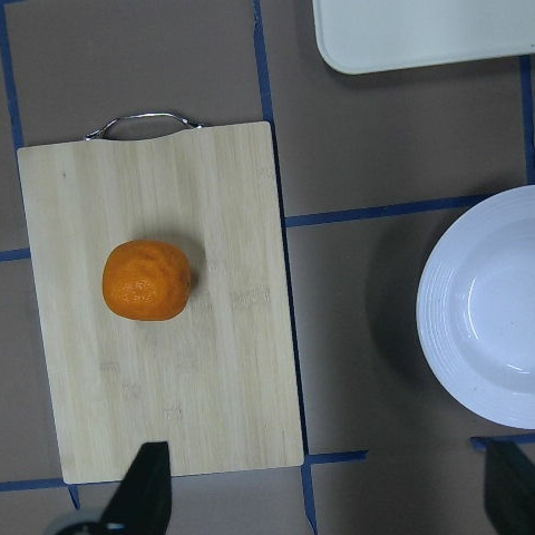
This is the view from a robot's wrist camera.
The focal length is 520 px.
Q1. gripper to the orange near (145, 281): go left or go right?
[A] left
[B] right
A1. [A]

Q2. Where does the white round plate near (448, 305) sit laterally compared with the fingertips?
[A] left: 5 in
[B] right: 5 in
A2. [B]

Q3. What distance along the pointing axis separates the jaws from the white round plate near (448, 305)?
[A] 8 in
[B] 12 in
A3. [B]

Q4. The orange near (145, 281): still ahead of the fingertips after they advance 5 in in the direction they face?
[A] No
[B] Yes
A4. [B]

